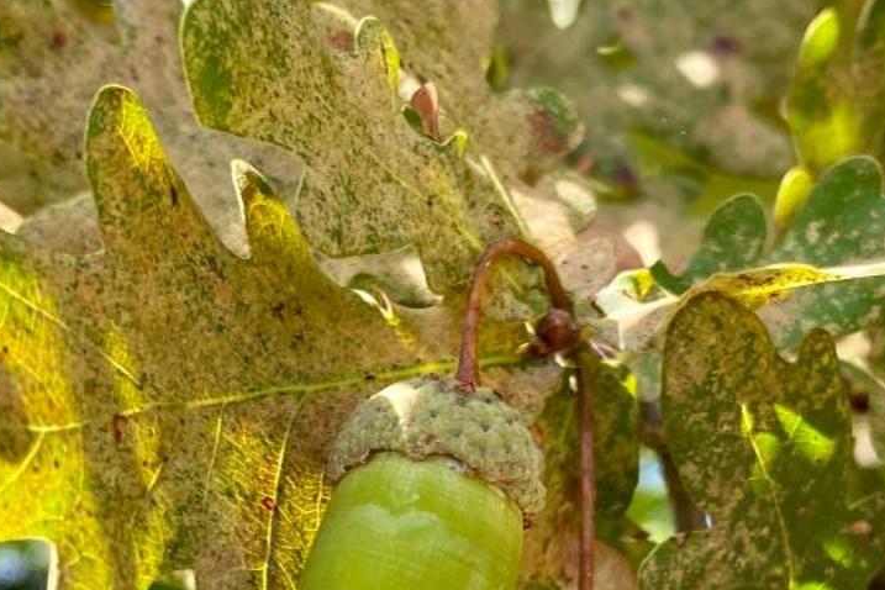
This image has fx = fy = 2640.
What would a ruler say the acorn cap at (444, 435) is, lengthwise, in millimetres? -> approximately 15 mm
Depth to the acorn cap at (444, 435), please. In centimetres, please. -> approximately 20.3 cm
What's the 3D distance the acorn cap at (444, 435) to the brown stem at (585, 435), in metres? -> approximately 0.021 m
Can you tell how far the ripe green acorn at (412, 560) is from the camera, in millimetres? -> approximately 197 mm
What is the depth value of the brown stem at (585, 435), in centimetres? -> approximately 22.1 cm
